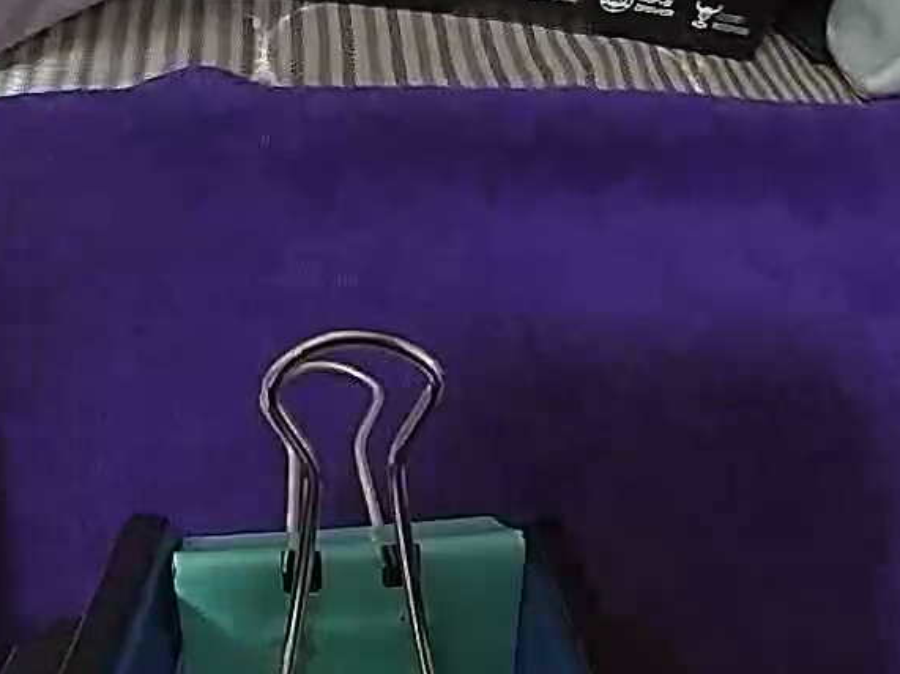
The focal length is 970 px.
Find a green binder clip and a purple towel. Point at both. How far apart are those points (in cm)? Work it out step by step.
Green binder clip: at (355, 629), depth ≈ 10.7 cm
Purple towel: at (688, 315), depth ≈ 23.9 cm
Gap in the image plane ≈ 9.4 cm
Depth gap = 23.9 − 10.7 = 13.2 cm
Straight-line distance = √(gap in the image plane² + depth gap²) = √(9.4² + 13.2²) = 16.2 cm
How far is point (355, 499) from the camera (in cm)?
19.4
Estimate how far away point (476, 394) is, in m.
0.215
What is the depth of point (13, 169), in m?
0.202
